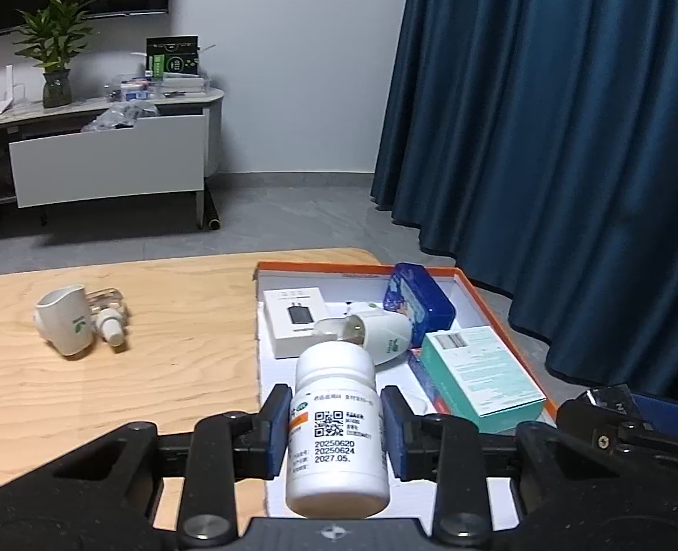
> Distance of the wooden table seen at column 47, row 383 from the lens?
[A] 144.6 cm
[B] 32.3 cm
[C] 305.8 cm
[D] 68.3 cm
[B] 32.3 cm
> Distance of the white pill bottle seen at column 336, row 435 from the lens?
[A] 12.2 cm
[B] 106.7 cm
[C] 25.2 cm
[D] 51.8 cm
[A] 12.2 cm
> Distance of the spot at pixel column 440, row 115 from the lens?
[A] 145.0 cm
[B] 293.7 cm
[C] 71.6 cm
[A] 145.0 cm
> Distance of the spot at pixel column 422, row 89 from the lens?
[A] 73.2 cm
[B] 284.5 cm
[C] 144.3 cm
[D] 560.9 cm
[C] 144.3 cm
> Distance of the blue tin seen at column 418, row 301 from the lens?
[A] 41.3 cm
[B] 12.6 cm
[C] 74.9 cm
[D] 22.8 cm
[A] 41.3 cm
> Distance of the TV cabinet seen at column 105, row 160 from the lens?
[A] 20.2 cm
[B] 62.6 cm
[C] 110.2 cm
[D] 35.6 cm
[C] 110.2 cm
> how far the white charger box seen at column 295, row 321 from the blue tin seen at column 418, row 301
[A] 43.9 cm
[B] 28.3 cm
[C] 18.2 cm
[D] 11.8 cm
[D] 11.8 cm
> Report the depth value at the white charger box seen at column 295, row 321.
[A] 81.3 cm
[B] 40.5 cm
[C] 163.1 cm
[B] 40.5 cm
